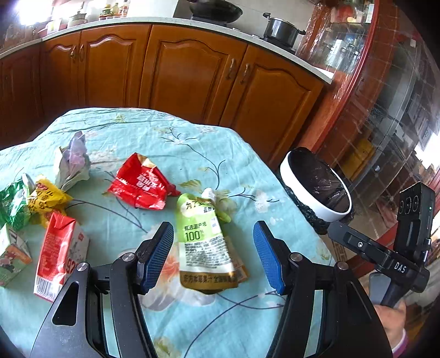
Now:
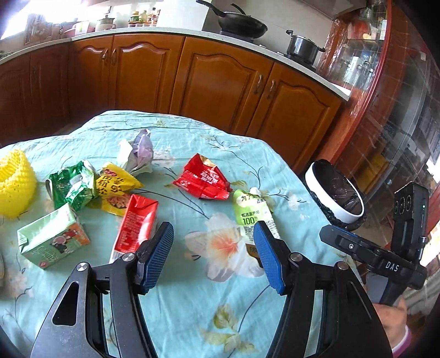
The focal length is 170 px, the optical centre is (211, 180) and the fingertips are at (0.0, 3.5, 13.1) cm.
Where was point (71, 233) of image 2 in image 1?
[11, 255]
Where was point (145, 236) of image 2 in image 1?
[63, 260]
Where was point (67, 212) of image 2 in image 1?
[5, 234]
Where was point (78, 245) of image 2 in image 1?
[23, 264]
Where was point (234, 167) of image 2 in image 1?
[189, 163]
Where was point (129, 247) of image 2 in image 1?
[50, 273]
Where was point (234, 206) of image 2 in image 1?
[177, 216]
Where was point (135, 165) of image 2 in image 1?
[68, 174]
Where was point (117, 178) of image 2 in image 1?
[46, 192]
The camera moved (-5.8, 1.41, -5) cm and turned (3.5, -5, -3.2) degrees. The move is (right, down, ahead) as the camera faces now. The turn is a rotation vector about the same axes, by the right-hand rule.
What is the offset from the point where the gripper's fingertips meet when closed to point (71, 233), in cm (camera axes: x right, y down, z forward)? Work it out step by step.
In image 1: (11, 255)
Lens distortion: too large to triangulate
Estimated depth ≈ 12.3 cm
Right of the camera ≈ -14.3 cm
Down from the camera ≈ 5.4 cm
From the fingertips = (right, down, depth) - fingertips = (-14.3, 5.4, 12.3) - (0.0, 3.5, 13.1) = (-14.3, 1.9, -0.8) cm
Between the fingers? no
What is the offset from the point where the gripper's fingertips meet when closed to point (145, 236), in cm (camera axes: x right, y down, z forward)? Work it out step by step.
In image 1: (63, 260)
Lens distortion: too large to triangulate
Estimated depth ≈ 14.3 cm
Right of the camera ≈ -6.2 cm
Down from the camera ≈ 5.1 cm
From the fingertips = (right, down, depth) - fingertips = (-6.2, 5.1, 14.3) - (0.0, 3.5, 13.1) = (-6.2, 1.6, 1.2) cm
Between the fingers? no
